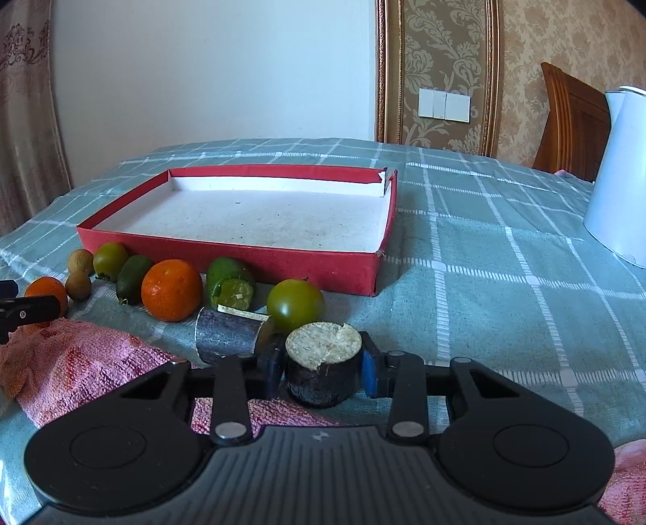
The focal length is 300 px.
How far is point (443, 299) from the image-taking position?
0.667 feet

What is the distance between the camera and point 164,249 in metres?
0.221

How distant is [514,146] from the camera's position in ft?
2.831

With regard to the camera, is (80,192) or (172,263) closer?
(172,263)

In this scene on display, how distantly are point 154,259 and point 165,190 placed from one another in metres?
0.207

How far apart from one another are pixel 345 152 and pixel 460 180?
0.224m

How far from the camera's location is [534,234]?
0.284 m

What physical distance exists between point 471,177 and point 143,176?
0.602 metres

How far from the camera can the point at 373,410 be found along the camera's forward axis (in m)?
0.134

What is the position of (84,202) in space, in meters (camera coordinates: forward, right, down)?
(0.413, -0.425, -0.121)

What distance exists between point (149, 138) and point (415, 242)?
1.031 meters

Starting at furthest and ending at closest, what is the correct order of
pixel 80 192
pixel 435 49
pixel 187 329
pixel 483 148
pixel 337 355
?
pixel 483 148
pixel 435 49
pixel 80 192
pixel 187 329
pixel 337 355

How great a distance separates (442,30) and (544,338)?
905 mm

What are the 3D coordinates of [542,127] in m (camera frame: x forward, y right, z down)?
(0.804, 0.829, -0.529)

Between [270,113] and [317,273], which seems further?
[270,113]

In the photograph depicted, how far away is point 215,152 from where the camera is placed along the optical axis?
59.3cm

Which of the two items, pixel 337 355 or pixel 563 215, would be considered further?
pixel 563 215

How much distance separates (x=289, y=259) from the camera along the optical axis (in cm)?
19.9

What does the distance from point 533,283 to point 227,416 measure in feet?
0.843

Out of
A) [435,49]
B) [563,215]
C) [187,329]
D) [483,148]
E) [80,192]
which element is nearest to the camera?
[187,329]

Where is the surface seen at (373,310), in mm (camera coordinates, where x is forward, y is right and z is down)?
(198, 35, 27)

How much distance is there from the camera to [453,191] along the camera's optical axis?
382 mm

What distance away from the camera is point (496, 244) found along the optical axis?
0.267 metres
